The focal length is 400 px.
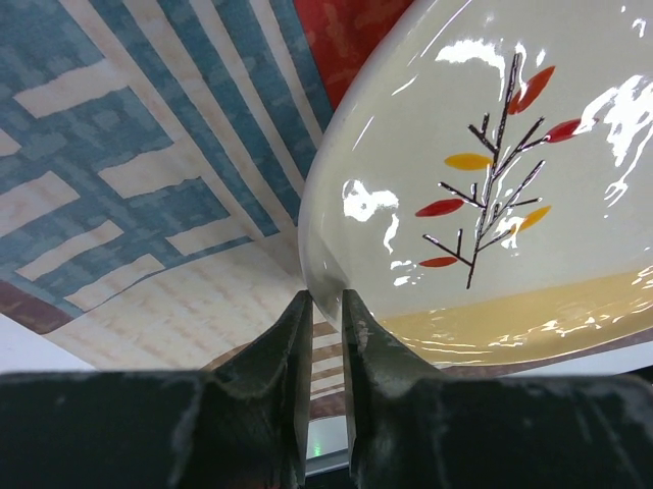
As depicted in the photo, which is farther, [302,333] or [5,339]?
[5,339]

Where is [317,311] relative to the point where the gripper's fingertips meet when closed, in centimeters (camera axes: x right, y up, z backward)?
(-0.4, -1.0, -2.5)

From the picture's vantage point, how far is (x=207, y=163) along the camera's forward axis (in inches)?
4.36

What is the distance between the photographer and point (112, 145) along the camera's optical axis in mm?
102

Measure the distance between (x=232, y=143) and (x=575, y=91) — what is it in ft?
0.300

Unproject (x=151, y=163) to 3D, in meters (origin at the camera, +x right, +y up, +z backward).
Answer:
(-0.049, 0.022, -0.108)

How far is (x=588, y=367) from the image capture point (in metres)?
0.290

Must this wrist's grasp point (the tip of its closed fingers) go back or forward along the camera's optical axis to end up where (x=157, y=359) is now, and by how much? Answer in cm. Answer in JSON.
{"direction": "forward", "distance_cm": 2.6}

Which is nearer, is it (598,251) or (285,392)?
(285,392)

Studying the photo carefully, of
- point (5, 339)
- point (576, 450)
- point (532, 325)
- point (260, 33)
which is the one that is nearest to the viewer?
point (576, 450)

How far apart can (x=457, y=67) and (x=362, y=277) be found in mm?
78

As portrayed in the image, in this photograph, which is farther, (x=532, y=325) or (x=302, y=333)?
(x=532, y=325)

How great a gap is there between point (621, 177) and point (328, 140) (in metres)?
0.099

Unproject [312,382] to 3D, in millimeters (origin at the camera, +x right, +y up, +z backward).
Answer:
(-12, -80, -227)

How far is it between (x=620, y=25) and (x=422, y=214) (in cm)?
6.7

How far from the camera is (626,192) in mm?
135

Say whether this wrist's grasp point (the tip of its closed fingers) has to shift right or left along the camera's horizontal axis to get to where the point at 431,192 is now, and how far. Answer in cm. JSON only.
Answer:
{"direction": "right", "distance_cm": 3.2}

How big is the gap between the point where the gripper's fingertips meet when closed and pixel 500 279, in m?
0.072

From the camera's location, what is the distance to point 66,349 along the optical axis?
0.160 metres

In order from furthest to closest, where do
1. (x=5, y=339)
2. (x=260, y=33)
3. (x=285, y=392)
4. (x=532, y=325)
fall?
(x=532, y=325) > (x=5, y=339) > (x=260, y=33) > (x=285, y=392)

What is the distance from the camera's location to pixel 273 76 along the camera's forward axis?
0.095 meters

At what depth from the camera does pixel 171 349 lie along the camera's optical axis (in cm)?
17.4

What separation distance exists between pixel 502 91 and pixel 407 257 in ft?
0.207

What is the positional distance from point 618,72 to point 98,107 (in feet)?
0.425

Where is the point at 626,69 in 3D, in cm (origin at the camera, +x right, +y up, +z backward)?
(7.5, 4.4, -10.0)

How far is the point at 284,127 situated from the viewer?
0.347 ft

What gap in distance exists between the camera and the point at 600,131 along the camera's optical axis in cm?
11.4
